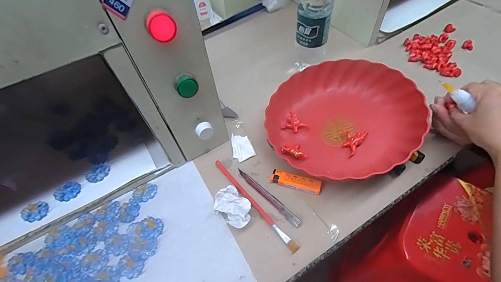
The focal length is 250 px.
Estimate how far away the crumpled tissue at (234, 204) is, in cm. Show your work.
Edges: (216, 193), (249, 220)
Physical span parallel to the image plane ≈ 6.4 cm
Span in pixels = sqrt((249 - 216)^2 + (220 - 193)^2) = 43 px
Depth = focal length * physical span / span in pixels = 250 * 6.4 / 43 = 37.2 cm
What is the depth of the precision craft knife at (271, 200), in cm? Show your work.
Edges: (238, 170), (300, 226)
Physical span parallel to the image plane ≈ 13.2 cm
Span in pixels = sqrt((300 - 238)^2 + (226 - 170)^2) = 84 px
Depth = focal length * physical span / span in pixels = 250 * 13.2 / 84 = 39.3 cm
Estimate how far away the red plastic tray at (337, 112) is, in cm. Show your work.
Edges: (265, 118), (430, 118)
Physical span parallel to the image plane ≈ 28.2 cm
Span in pixels = 430 - 265 = 165 px
Depth = focal length * physical span / span in pixels = 250 * 28.2 / 165 = 42.7 cm
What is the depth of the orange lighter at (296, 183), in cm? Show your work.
Edges: (270, 175), (321, 188)
Physical span parallel to the image plane ≈ 8.3 cm
Span in pixels = sqrt((321 - 270)^2 + (188 - 175)^2) = 53 px
Depth = focal length * physical span / span in pixels = 250 * 8.3 / 53 = 39.2 cm
